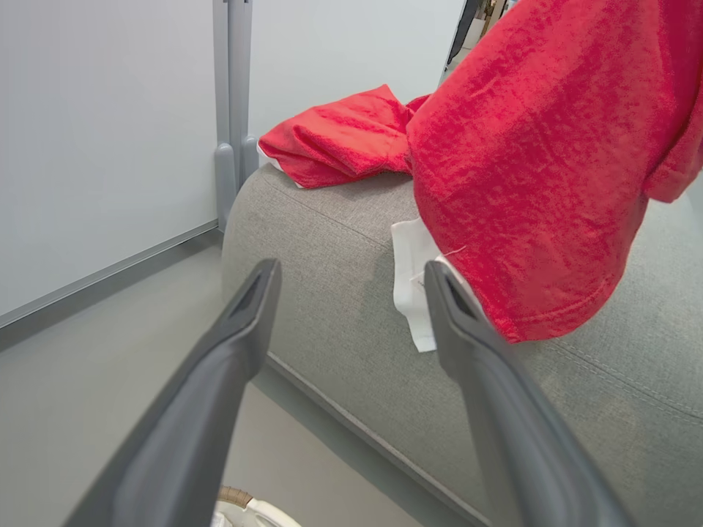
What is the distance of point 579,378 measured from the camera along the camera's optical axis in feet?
0.91

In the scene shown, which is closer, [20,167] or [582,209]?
[582,209]

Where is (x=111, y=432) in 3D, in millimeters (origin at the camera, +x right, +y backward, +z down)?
(-317, -460, 226)

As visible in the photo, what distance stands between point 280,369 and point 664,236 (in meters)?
0.49

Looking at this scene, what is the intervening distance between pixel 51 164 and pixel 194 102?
0.23 m

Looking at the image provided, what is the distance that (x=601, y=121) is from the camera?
18.8 centimetres

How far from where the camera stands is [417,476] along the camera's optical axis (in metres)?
0.42

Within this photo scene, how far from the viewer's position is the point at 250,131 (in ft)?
2.31

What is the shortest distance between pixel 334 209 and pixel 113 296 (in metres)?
0.51

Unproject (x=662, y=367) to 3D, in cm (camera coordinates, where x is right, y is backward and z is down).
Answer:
(23.8, -27.1, 8.0)

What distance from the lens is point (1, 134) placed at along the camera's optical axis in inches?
14.90

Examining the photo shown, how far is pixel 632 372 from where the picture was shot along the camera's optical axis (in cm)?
27.2

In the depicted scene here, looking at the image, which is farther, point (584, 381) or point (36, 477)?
point (36, 477)

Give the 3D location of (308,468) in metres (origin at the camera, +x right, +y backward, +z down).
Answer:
(-0.056, -0.480, 0.274)

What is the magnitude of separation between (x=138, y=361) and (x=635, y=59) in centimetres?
65.7

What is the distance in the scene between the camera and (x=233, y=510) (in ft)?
1.05

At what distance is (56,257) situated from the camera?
50.2 centimetres

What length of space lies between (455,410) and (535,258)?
0.17 metres

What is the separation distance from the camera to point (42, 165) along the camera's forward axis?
0.43m

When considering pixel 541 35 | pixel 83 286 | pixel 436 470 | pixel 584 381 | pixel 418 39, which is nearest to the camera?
pixel 541 35

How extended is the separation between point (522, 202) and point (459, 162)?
0.04 meters

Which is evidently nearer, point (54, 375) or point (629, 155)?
point (629, 155)

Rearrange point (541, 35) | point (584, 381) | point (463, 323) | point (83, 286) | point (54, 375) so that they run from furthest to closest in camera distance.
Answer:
point (83, 286) > point (54, 375) > point (584, 381) > point (541, 35) > point (463, 323)
